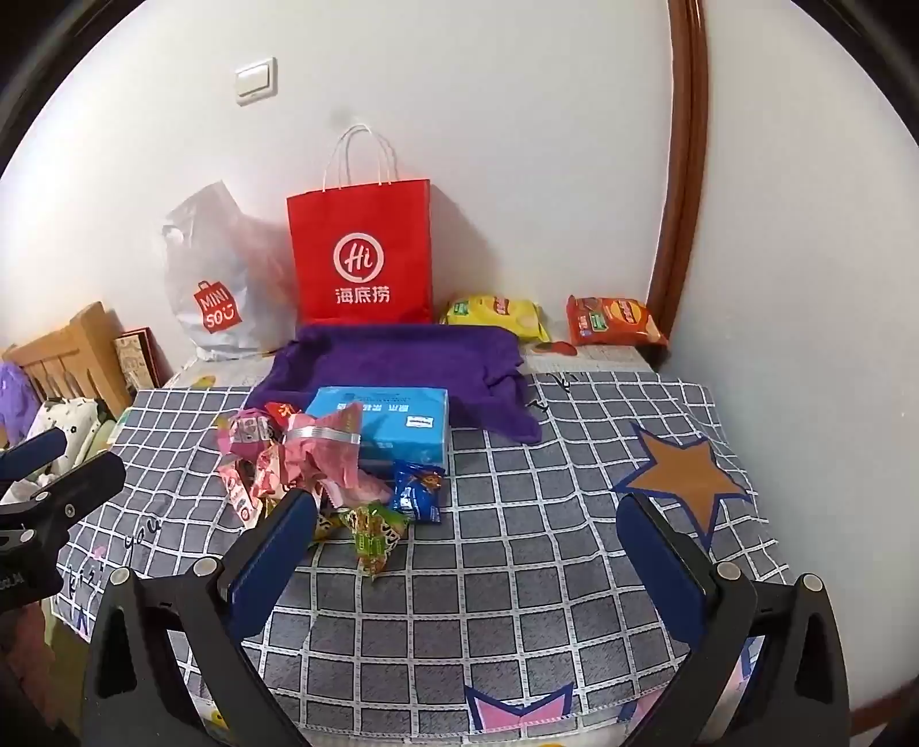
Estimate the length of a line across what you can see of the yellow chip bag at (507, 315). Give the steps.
Actual span ≈ 16.3 cm
Endpoints: (451, 304), (540, 323)
Apparent span = √((540 − 451)² + (323 − 304)²) = 91 px
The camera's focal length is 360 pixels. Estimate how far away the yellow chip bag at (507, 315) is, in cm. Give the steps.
Distance = focal length × actual span ÷ apparent span = 360 × 16.3 ÷ 91 = 64.5 cm
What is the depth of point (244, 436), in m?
0.315
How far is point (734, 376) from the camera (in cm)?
46.5
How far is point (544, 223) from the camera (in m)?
0.595
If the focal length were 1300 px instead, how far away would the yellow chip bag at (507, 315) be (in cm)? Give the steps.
Distance = focal length × actual span ÷ apparent span = 1300 × 16.3 ÷ 91 = 232.9 cm
